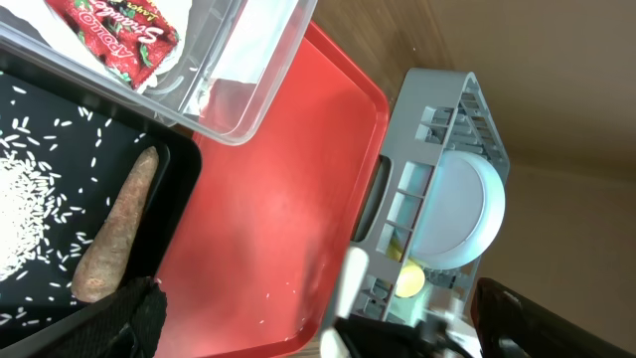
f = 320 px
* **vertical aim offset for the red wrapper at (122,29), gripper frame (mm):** up: 69
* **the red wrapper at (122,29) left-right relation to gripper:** left
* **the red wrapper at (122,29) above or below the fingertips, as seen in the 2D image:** above
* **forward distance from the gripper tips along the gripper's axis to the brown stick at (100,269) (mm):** 112
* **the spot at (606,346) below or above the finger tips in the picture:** below
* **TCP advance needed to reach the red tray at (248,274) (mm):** 224
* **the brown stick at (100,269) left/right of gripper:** left
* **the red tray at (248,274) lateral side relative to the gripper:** left
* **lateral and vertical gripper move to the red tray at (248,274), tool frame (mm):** left: 83 / down: 198
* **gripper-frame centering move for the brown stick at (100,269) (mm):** left: 161 / down: 92
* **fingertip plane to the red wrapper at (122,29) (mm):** 166
